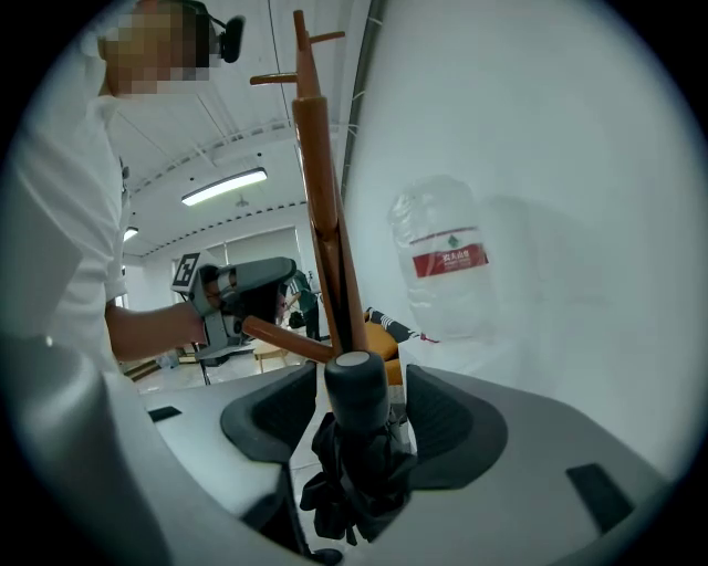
How far does the spot at pixel (266, 278) lie from the point of view of this shot? -> Looking through the camera, the spot at pixel (266, 278) is about 21 centimeters away.
How far does the spot at pixel (211, 338) lie from the point of view of this shot? -> Looking through the camera, the spot at pixel (211, 338) is about 18 centimeters away.
How far does the spot at pixel (247, 212) lie from the point of view of this shot? -> Looking through the camera, the spot at pixel (247, 212) is about 301 centimeters away.
How far does the spot at pixel (318, 139) lie from the point of view of this shot? -> Looking through the camera, the spot at pixel (318, 139) is about 14 centimeters away.
How far does the spot at pixel (339, 245) lie from the point of view of this shot? -> Looking through the camera, the spot at pixel (339, 245) is about 14 centimeters away.
How far does the spot at pixel (209, 266) lie from the point of view of this shot? -> Looking through the camera, the spot at pixel (209, 266) is about 19 centimeters away.
How far from the camera would you say the spot at pixel (343, 242) is? -> In camera coordinates, the spot at pixel (343, 242) has a depth of 14 centimeters.
